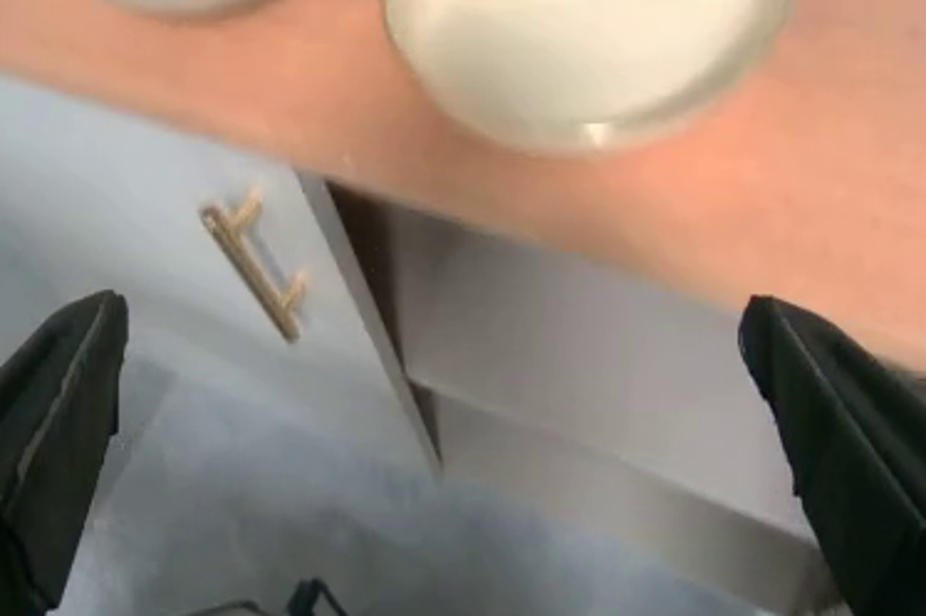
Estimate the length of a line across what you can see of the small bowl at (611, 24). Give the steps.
Physical span ≈ 14.5 cm
Edge pixels: (387, 24), (781, 24)
Apparent span = 781 - 387 = 394 px
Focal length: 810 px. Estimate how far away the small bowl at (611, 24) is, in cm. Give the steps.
Depth = focal length × physical span / apparent span = 810 × 14.5 / 394 = 29.8 cm
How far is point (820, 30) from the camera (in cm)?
31.7
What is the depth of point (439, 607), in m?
1.004
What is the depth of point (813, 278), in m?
0.270
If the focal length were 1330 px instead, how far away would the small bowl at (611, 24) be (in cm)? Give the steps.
Depth = focal length × physical span / apparent span = 1330 × 14.5 / 394 = 48.9 cm
